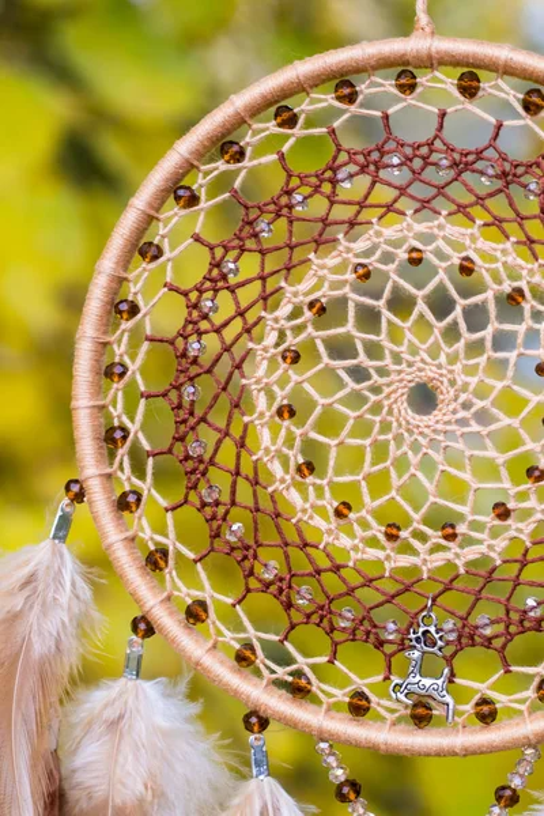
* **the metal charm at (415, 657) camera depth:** 0.371 metres.
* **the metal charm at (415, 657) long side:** 0.032 metres.
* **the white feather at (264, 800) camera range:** 0.388 metres.
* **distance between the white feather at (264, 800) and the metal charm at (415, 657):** 0.059 metres.
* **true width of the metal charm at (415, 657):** 0.015 metres.
